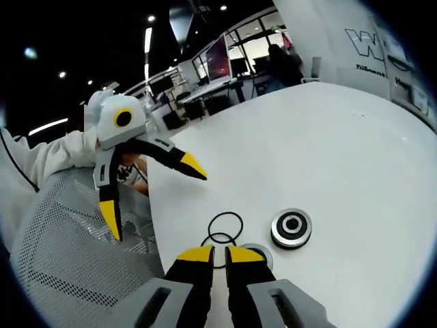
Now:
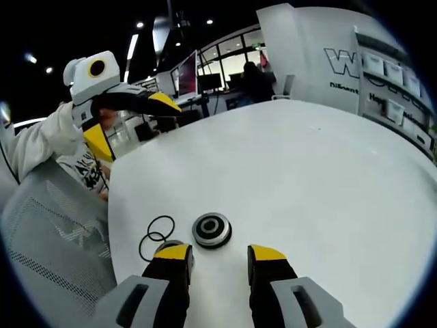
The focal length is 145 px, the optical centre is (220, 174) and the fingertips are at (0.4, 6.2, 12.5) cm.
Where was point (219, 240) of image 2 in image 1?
[303, 240]
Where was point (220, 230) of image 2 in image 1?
[304, 230]
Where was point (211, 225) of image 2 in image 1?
[294, 223]
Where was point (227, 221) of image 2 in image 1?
[308, 219]
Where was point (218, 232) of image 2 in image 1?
[301, 232]
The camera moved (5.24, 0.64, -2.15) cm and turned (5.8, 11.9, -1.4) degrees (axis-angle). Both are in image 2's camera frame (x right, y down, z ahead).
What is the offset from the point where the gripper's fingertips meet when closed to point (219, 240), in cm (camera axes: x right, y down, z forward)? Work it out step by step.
Match in image 1: (303, 240)
Lens distortion: too large to triangulate
Depth ≈ 13.4 cm
Right of the camera ≈ -0.1 cm
Down from the camera ≈ 6.6 cm
From the fingertips = (right, down, depth) - fingertips = (-0.1, 6.6, 13.4) - (0.4, 6.2, 12.5) = (-0.5, 0.4, 0.9) cm
Between the fingers? maybe
